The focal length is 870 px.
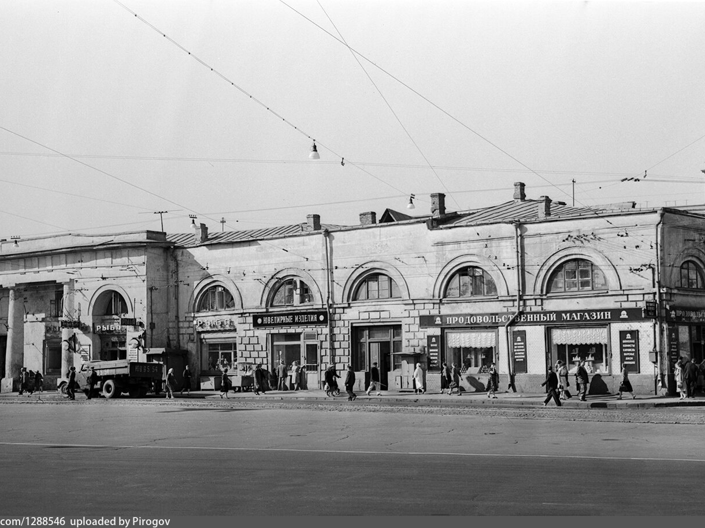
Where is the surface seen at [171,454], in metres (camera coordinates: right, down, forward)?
(-3.41, 3.60, 16.52)

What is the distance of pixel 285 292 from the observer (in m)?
44.3

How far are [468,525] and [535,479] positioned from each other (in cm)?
346

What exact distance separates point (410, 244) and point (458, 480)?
28.1 m

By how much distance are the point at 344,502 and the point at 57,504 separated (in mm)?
3663

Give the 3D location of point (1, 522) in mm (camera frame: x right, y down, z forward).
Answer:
(-3888, 2868, 9699)

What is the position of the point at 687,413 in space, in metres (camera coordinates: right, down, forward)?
(9.75, 4.36, 25.32)

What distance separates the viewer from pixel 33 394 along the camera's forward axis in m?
45.0

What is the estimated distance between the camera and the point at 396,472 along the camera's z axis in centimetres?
1339

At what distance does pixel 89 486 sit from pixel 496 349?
27.0 meters

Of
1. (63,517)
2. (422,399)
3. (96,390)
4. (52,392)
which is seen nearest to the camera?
(63,517)

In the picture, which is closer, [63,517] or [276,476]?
[63,517]

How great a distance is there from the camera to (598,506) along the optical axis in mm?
10365

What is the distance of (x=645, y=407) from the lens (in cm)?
2870

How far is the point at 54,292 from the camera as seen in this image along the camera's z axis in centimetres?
5100

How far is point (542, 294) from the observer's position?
36.5 meters

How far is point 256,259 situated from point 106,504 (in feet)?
111

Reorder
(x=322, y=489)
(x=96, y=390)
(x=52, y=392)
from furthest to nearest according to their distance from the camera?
(x=52, y=392), (x=96, y=390), (x=322, y=489)

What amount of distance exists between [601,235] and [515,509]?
1050 inches

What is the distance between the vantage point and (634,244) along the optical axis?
3453 cm

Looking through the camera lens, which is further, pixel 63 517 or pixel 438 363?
pixel 438 363

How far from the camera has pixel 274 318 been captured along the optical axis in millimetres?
43631
